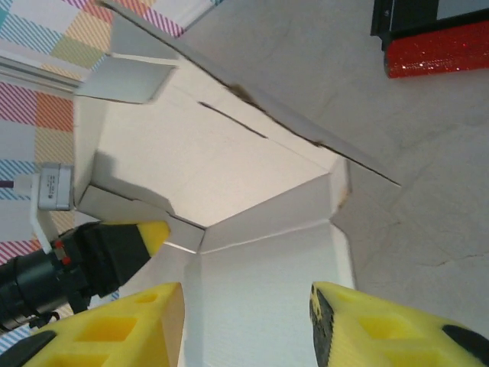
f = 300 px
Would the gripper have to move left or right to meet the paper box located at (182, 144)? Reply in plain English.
Measured against the claw, the paper box located at (182, 144) lies left.
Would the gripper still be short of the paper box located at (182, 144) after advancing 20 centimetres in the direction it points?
No
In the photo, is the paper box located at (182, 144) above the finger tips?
Yes.
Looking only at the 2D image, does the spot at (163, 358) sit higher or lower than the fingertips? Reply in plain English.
In the 2D image, the spot at (163, 358) appears lower than the fingertips.
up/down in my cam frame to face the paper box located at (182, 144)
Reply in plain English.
From the wrist cam's viewpoint, getting the tool on the paper box located at (182, 144) means going up.
